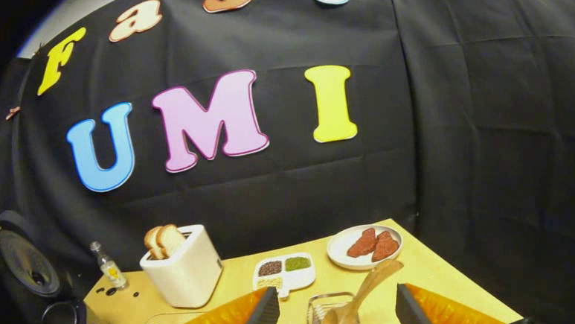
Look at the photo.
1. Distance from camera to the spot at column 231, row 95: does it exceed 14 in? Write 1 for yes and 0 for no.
1
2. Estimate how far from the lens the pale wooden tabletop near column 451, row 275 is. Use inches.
14.2
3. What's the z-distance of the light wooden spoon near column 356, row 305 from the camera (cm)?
23.4
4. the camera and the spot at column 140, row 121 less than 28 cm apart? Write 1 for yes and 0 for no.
0
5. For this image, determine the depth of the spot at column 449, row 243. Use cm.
79.5
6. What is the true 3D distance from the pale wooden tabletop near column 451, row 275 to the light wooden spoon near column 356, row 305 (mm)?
298
